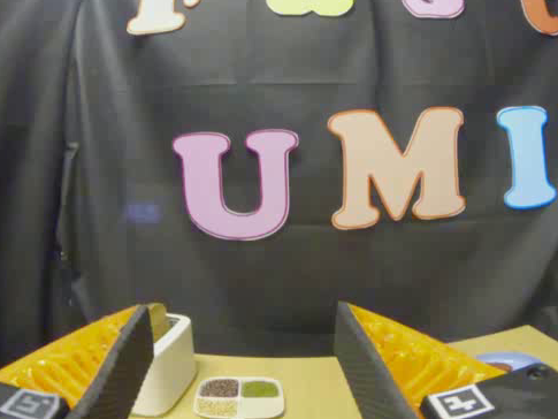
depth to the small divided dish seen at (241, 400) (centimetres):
58.0
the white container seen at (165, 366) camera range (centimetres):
53.0
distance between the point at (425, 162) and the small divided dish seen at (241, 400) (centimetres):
71.3
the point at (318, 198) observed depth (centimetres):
87.2
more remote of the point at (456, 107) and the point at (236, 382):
point at (456, 107)
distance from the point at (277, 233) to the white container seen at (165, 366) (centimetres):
45.0
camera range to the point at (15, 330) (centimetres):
70.0
